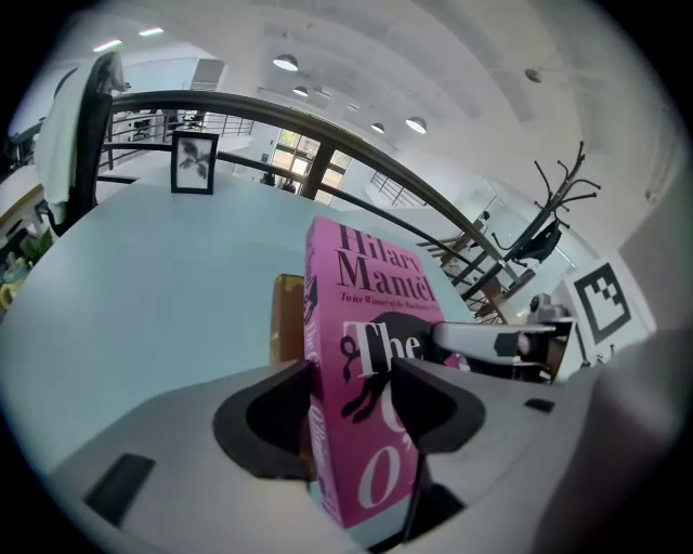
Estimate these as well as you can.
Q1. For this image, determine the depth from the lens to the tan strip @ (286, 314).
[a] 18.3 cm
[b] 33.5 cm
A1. [a] 18.3 cm

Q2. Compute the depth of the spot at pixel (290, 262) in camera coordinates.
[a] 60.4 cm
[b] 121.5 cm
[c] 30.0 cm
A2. [c] 30.0 cm

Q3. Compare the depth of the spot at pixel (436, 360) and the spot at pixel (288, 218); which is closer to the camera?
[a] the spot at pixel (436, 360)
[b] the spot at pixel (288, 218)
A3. [a] the spot at pixel (436, 360)

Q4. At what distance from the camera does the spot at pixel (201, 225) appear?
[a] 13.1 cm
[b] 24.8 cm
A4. [b] 24.8 cm

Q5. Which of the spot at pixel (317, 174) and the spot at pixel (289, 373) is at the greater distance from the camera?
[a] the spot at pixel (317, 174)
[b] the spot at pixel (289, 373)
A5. [a] the spot at pixel (317, 174)

